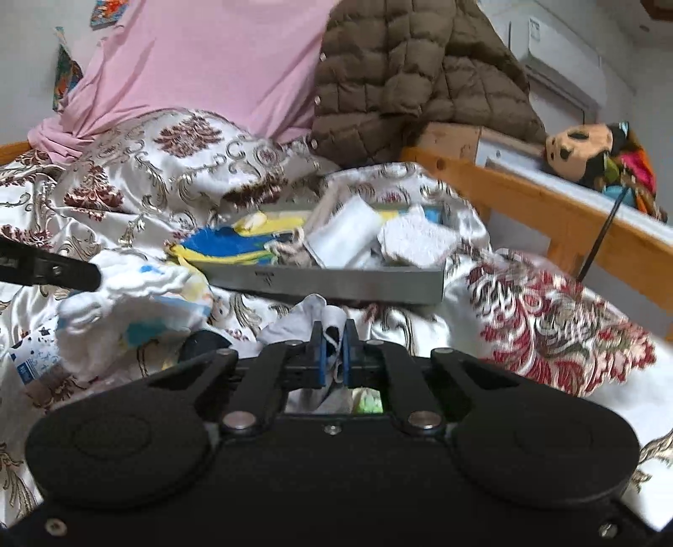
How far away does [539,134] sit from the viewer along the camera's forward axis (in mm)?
643

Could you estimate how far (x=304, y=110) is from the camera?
3.460 ft

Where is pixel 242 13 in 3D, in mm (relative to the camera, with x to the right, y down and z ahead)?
(-337, -878, 834)

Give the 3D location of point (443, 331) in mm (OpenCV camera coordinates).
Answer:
(108, 74, 301)

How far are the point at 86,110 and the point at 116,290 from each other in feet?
2.96

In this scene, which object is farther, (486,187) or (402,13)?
(402,13)

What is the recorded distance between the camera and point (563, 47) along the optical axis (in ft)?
3.38

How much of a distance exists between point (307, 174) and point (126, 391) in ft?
2.20

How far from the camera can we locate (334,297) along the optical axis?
0.34m

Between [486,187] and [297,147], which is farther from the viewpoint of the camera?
[297,147]

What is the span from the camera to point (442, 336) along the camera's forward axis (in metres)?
0.30

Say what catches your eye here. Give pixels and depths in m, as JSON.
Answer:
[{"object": "white cloth", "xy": [125, 290], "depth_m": 0.151}, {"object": "tray", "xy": [336, 282], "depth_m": 0.330}]

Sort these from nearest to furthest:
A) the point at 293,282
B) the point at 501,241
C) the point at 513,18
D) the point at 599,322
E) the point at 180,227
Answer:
the point at 599,322 → the point at 293,282 → the point at 501,241 → the point at 180,227 → the point at 513,18

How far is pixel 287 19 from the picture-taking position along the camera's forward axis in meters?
0.89

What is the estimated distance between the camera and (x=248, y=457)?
0.04 metres

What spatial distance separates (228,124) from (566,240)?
30.79 inches

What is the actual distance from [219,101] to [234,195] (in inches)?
22.15

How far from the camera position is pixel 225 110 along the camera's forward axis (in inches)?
36.81
